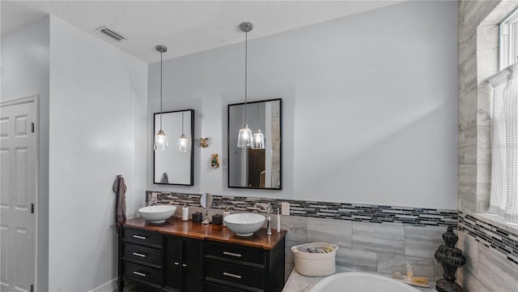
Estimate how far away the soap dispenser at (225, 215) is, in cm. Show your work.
Opposite edges: (229, 207), (222, 225)
Actual size ≈ 21.1 cm
Apparent size = √((229 − 222)² + (225 − 207)²) = 19 px
Focal length ≈ 240 px
Depth = focal length × actual size / apparent size = 240 × 21.1 / 19 = 266.5 cm
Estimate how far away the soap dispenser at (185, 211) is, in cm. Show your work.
Opposite edges: (185, 203), (185, 221)
Actual size ≈ 21.1 cm
Apparent size = 221 − 203 = 18 px
Depth = focal length × actual size / apparent size = 240 × 21.1 / 18 = 281.3 cm
